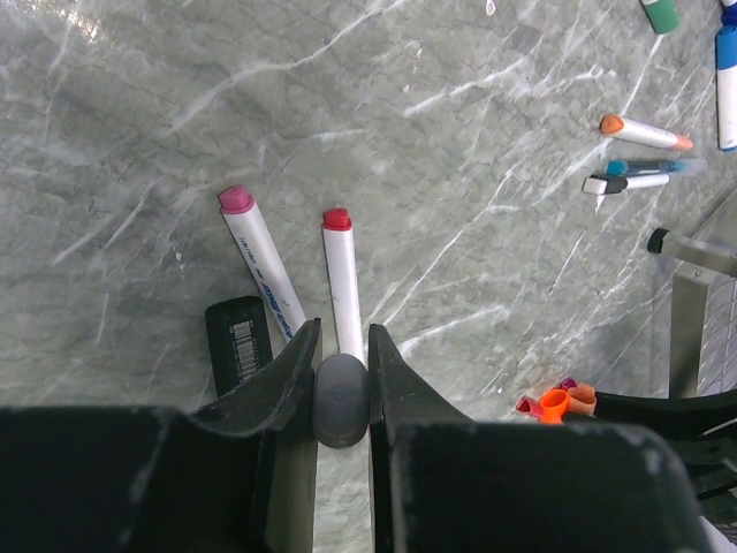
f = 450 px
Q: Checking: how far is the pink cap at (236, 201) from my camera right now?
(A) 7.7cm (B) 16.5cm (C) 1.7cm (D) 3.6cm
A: B
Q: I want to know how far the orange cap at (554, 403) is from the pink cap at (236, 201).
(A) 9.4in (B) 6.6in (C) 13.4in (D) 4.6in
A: C
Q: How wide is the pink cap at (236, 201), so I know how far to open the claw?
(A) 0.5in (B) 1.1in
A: A
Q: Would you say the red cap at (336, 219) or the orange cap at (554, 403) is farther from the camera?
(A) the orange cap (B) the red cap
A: A
